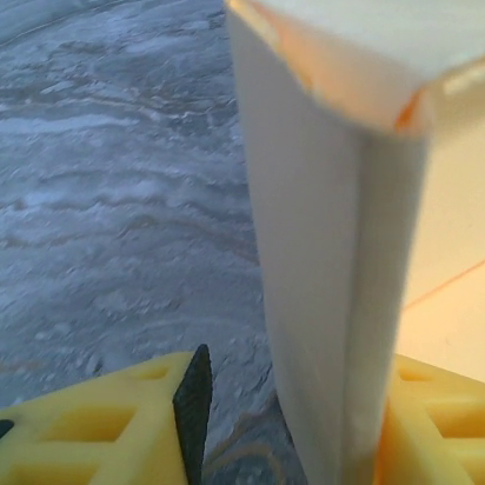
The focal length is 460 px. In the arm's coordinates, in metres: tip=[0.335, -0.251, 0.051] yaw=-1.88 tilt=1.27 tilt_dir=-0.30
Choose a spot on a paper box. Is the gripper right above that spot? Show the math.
Paper box: pixel (478, 52)
Spot straight below the gripper: (280, 377)
Error right in the picture ~ 0.022 m
Error up in the picture ~ 0.001 m
Picture right, in the arm's axes = (cos(yaw), sin(yaw)) = (cos(-1.88), sin(-1.88)) = (-0.304, -0.953)
Picture up, in the arm's axes = (-sin(yaw), cos(yaw)) = (0.953, -0.304)
Move = error right * picture right + error up * picture up = 0.022 * (-0.304, -0.953) + 0.001 * (0.953, -0.304) = (-0.006, -0.021) m
New position = tip + move = (0.335, -0.251) + (-0.006, -0.021) = (0.329, -0.272) m
Length of the move = sqrt((-0.006)**2 + (-0.021)**2) = 0.022 m
Lined up (within 0.02 m)? 0.022 >= 0.02, so no
